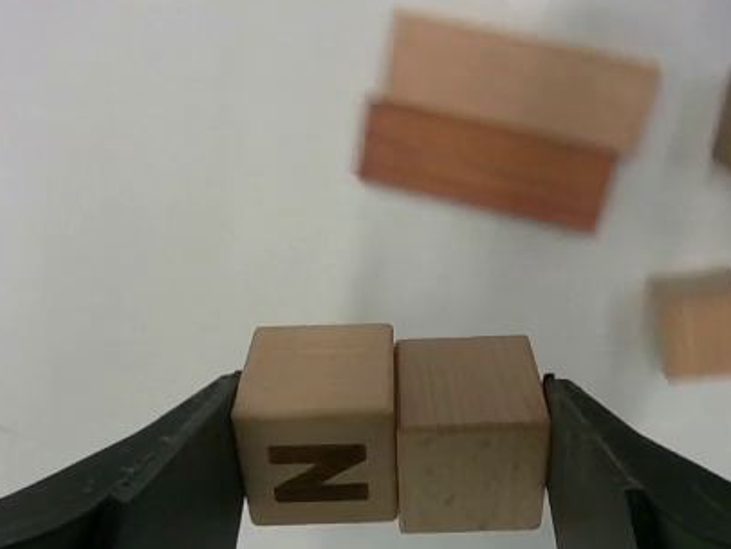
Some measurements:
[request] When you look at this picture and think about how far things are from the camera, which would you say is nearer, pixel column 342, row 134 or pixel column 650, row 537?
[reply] pixel column 650, row 537
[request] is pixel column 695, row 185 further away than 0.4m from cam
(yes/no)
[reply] No
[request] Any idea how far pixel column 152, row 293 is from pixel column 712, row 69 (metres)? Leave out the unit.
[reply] 0.238
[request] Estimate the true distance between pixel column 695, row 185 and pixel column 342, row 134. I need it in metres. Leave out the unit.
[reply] 0.130
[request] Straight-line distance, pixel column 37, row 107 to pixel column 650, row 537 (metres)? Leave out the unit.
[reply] 0.294
